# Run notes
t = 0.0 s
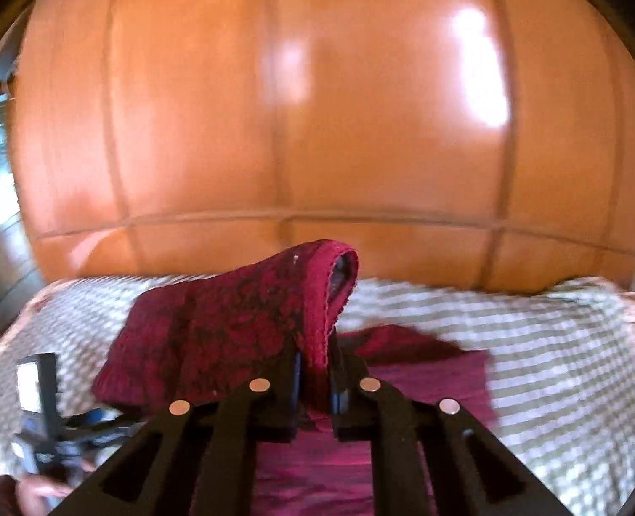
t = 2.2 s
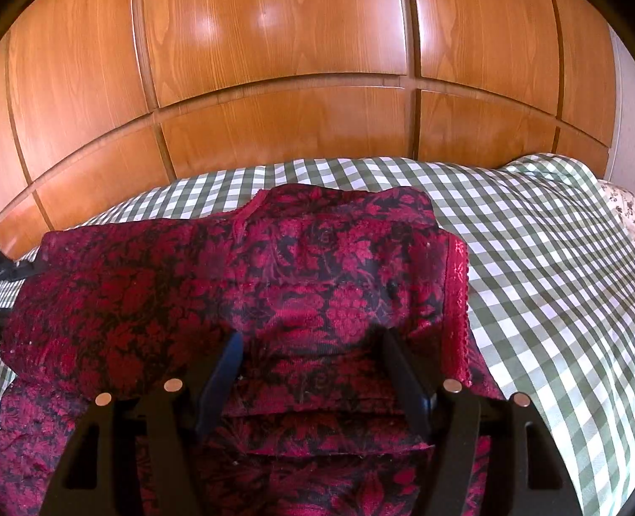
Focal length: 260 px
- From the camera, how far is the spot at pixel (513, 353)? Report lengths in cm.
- The camera is 12.6 cm from the spot at pixel (513, 353).
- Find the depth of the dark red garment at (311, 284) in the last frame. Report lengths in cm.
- The camera is 11.1 cm from the dark red garment at (311, 284) in the last frame.
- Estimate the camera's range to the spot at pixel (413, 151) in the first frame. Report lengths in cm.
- Around 37.9 cm.
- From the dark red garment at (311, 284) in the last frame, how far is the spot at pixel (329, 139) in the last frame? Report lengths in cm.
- Straight line: 34.7 cm.
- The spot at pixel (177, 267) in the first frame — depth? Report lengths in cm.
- It's 50.8 cm away.
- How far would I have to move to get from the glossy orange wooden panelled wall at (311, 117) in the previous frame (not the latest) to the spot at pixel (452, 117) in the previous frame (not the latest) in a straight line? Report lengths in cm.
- Straight line: 23.6 cm.
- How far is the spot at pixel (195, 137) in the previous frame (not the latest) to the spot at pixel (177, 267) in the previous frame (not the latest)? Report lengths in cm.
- Around 28.2 cm, point to point.
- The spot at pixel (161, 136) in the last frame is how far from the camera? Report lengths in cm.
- Its depth is about 31.8 cm.
